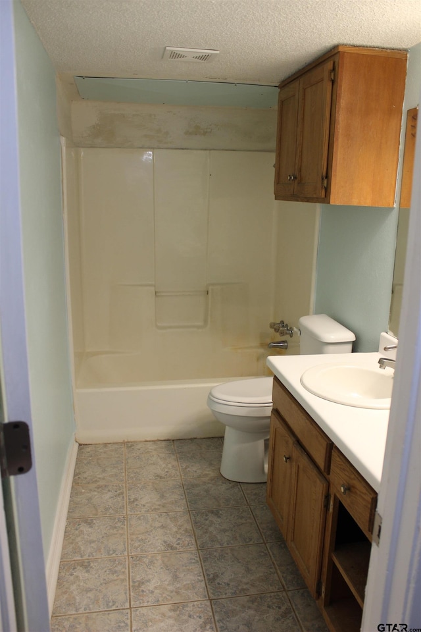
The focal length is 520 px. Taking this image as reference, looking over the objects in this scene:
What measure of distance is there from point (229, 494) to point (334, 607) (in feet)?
3.31

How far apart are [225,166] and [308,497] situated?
8.44 ft

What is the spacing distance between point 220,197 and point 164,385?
1466 mm

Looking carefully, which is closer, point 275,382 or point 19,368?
point 19,368

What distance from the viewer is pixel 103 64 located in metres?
2.51

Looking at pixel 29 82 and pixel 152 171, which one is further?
pixel 152 171

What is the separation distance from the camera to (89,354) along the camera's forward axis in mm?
3820

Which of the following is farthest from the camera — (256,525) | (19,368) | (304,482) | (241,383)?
(241,383)

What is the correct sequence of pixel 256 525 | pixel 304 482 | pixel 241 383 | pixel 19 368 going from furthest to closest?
pixel 241 383 → pixel 256 525 → pixel 304 482 → pixel 19 368

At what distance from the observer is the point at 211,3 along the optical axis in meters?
1.67

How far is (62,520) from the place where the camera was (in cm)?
236

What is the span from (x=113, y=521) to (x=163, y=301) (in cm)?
181

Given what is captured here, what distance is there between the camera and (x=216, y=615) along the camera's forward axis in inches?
75.3

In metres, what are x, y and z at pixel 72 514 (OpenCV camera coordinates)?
(-0.65, 0.94, 2.49)

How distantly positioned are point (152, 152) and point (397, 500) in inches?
125

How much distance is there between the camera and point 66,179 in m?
2.94

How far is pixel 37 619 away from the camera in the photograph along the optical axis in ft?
3.30

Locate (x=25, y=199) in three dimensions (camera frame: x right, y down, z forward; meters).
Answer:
(-0.65, -0.41, 1.85)

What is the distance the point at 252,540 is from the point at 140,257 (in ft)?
7.07

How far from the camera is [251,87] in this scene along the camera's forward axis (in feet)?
9.92

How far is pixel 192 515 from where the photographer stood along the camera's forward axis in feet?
8.17

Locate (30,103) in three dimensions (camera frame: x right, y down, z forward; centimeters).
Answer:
(-68, -80, 198)

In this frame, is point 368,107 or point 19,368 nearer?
point 19,368
